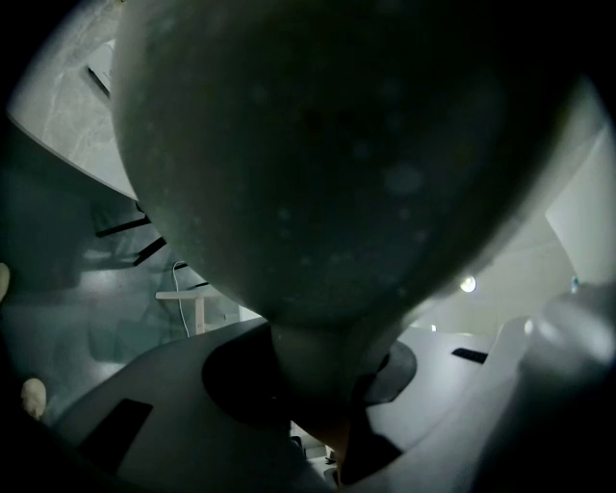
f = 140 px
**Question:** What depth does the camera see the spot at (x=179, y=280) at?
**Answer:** The spot at (x=179, y=280) sits about 99.6 centimetres away.

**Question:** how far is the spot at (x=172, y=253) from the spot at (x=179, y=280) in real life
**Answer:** Straight line: 24.8 centimetres.

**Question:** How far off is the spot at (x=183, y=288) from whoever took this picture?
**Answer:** I'd estimate 101.4 centimetres.

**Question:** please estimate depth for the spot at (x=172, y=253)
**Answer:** Maybe 101.1 centimetres.

